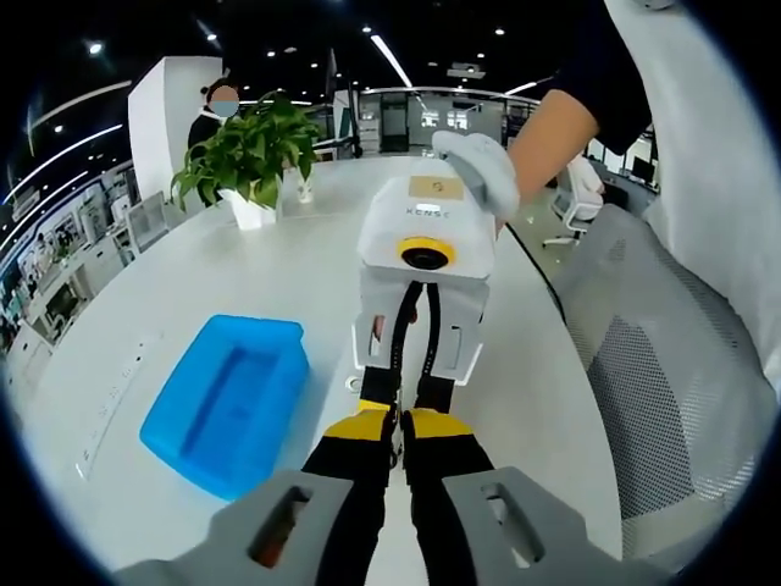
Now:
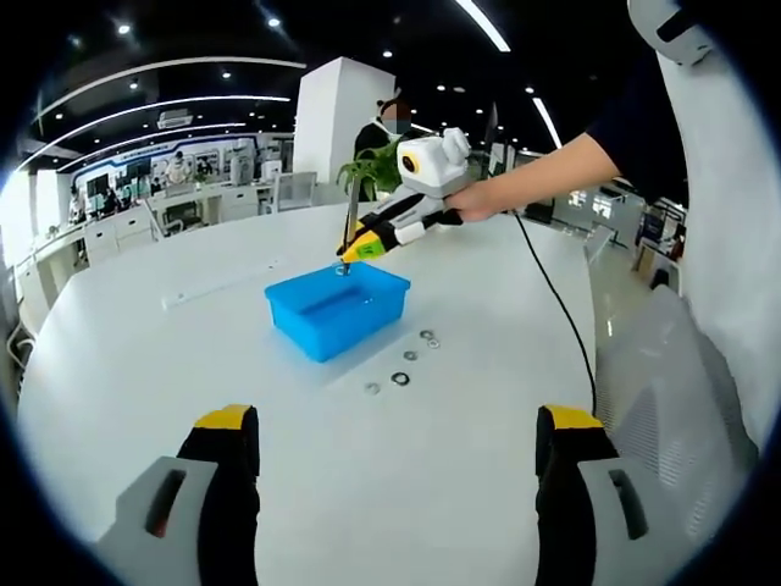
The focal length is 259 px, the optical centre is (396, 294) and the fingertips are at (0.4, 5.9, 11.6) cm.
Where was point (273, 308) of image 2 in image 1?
[158, 452]
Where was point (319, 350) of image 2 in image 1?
[235, 494]
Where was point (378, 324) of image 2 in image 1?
[290, 403]
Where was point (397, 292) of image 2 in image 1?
[291, 346]
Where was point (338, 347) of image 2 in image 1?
[258, 476]
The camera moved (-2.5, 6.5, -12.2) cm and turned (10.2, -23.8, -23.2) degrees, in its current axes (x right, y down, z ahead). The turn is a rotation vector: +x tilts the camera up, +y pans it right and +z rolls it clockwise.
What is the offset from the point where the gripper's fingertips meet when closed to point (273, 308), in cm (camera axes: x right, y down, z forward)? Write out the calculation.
Match in image 1: (158, 452)
Lens distortion: too large to triangulate
Depth ≈ 29.3 cm
Right of the camera ≈ -15.0 cm
Down from the camera ≈ 1.7 cm
Offset = (right, down, depth) − fingertips = (-15.0, 1.7, 29.3) − (0.4, 5.9, 11.6) = (-15.4, -4.2, 17.7) cm
Between the fingers? no
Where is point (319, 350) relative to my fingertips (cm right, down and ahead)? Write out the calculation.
Match in image 1: (235, 494)
Lens distortion: too large to triangulate
Depth ≈ 25.9 cm
Right of the camera ≈ -8.1 cm
Down from the camera ≈ 5.9 cm
Offset = (right, down, depth) − fingertips = (-8.1, 5.9, 25.9) − (0.4, 5.9, 11.6) = (-8.5, 0.0, 14.3) cm
Between the fingers? no
